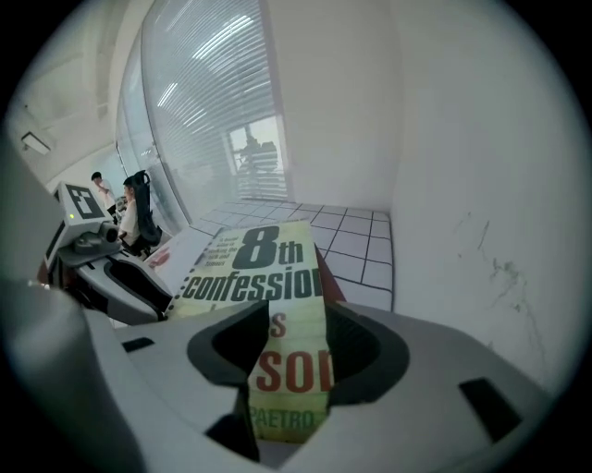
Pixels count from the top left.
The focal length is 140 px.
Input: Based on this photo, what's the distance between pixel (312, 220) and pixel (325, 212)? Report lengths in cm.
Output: roughly 4.6 cm
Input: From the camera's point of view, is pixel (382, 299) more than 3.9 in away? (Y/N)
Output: Y
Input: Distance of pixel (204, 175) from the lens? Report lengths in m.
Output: roughly 0.595 m
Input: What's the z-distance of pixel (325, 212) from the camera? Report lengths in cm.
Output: roughly 35.6 cm
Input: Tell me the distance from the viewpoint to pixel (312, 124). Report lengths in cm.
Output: roughly 27.8 cm
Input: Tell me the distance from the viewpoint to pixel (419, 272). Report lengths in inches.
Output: roughly 4.6 in
